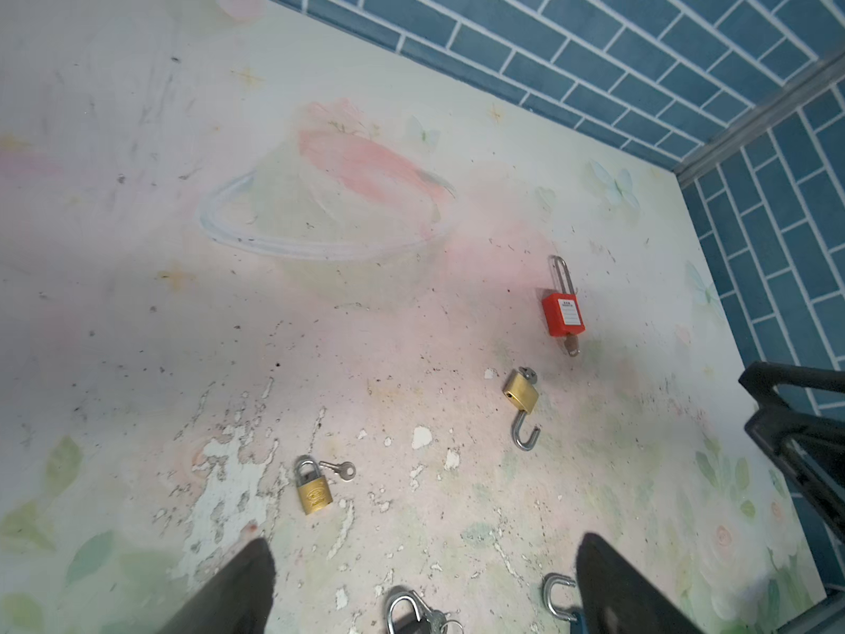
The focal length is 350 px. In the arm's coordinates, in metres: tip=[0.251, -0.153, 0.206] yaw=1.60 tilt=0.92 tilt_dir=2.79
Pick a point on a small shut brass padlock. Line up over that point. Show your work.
Small shut brass padlock: pixel (315, 492)
Going straight down, the gripper lands at: (297, 515)
Error right in the image ≈ 0.008 m
Error up in the image ≈ 0.016 m
Image right, in the arm's axes = (cos(yaw), sin(yaw)) = (cos(1.60), sin(1.60)) = (-0.029, 1.000)
Image up, in the arm's axes = (-sin(yaw), cos(yaw)) = (-1.000, -0.029)
Move = error right · image right + error up · image up = 0.008 · (-0.029, 1.000) + 0.016 · (-1.000, -0.029) = (-0.016, 0.008) m
Goal = tip + move = (0.251, -0.153) + (-0.016, 0.008) = (0.235, -0.145) m
Distance to move = √((-0.016)² + 0.008²) = 0.018 m
Lined up before the move (within 0.02 m)? 0.018 < 0.02, so yes
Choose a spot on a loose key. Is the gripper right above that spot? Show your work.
Loose key: pixel (341, 469)
Going straight down, the gripper lands at: (297, 515)
Error right in the image ≈ 0.029 m
Error up in the image ≈ 0.031 m
Image right, in the arm's axes = (cos(yaw), sin(yaw)) = (cos(1.60), sin(1.60)) = (-0.029, 1.000)
Image up, in the arm's axes = (-sin(yaw), cos(yaw)) = (-1.000, -0.029)
Move = error right · image right + error up · image up = 0.029 · (-0.029, 1.000) + 0.031 · (-1.000, -0.029) = (-0.032, 0.028) m
Goal = tip + move = (0.251, -0.153) + (-0.032, 0.028) = (0.219, -0.125) m
Distance to move = √((-0.032)² + 0.028²) = 0.043 m
Lined up (within 0.02 m)? 0.043 ≥ 0.02, so no
